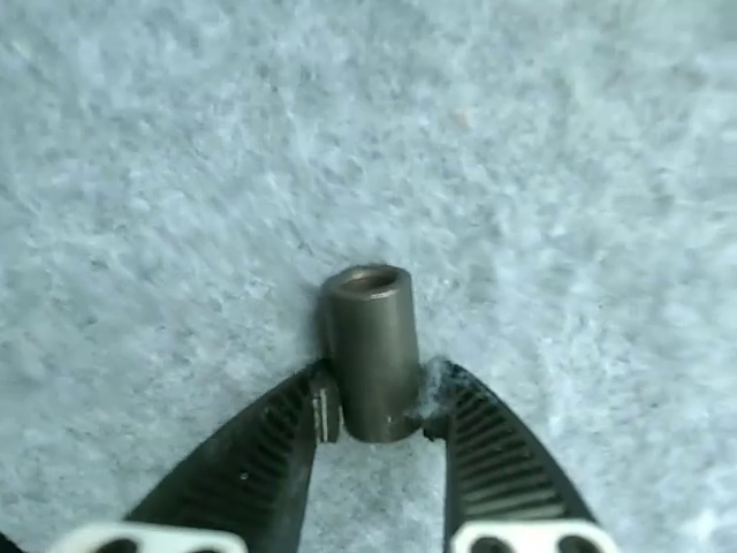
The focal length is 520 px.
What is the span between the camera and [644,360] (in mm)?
118

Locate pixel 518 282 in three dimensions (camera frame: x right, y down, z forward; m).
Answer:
(0.029, 0.001, 0.111)

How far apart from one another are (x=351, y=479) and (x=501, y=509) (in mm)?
57

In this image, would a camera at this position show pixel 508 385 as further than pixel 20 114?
Yes

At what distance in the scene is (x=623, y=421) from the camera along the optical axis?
0.12m

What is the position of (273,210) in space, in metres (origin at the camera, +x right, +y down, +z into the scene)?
(-0.022, -0.014, 0.105)

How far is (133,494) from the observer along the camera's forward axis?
5.22 inches

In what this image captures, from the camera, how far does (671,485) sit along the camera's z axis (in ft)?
0.43

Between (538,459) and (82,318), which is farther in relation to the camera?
(82,318)

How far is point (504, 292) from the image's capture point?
11.2cm

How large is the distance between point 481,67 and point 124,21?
6.5 cm

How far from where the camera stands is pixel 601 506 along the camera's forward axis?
0.13 m

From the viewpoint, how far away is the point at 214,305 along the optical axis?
0.370 ft

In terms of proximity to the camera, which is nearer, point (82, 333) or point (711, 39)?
point (711, 39)

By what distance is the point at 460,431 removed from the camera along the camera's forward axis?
98 mm

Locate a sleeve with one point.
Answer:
(371, 351)

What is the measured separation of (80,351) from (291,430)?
5.5 cm

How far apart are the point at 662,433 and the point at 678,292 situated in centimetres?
3.7
